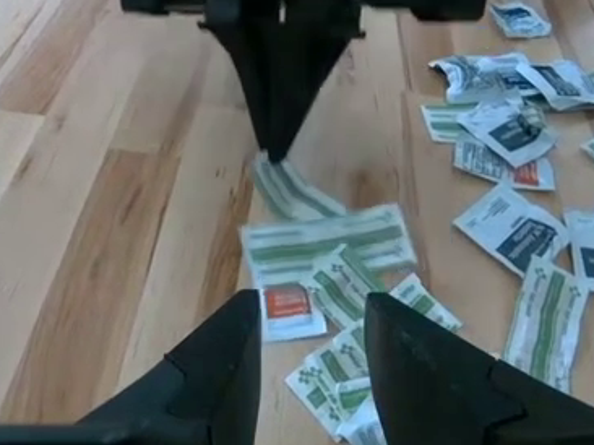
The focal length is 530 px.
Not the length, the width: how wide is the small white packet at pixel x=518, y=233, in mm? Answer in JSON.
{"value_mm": 49}
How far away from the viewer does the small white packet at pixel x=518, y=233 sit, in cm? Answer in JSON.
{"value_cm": 29.1}
